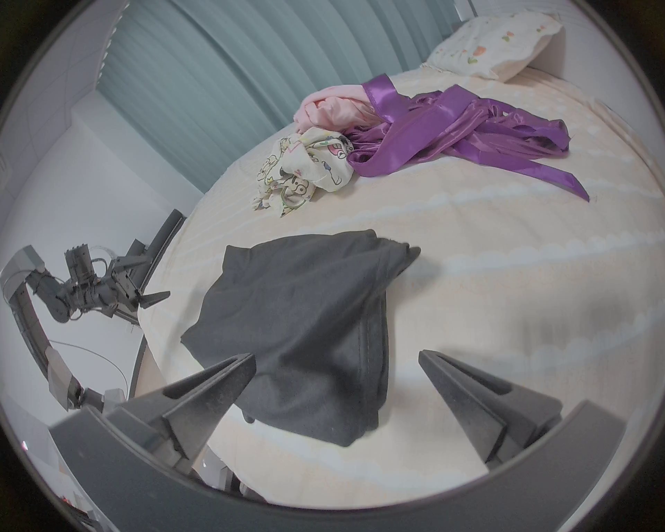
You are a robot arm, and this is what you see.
**Question:** How far away from the viewer does the point at [407, 155] sit?
A. 4.2 cm B. 43.4 cm C. 9.2 cm D. 19.9 cm
**Answer:** D. 19.9 cm

**Question:** How far are the point at [210, 247] and the point at [407, 111] from each other?
A. 137.5 cm B. 84.5 cm C. 52.0 cm
**Answer:** C. 52.0 cm

**Question:** What is the distance between the point at [407, 155] and the point at [177, 315], measured point to point?
A. 55.7 cm B. 30.7 cm C. 16.9 cm
**Answer:** A. 55.7 cm

**Question:** Are the camera and the point at [263, 138] separated by more than 60 cm?
A. No B. Yes
**Answer:** B. Yes

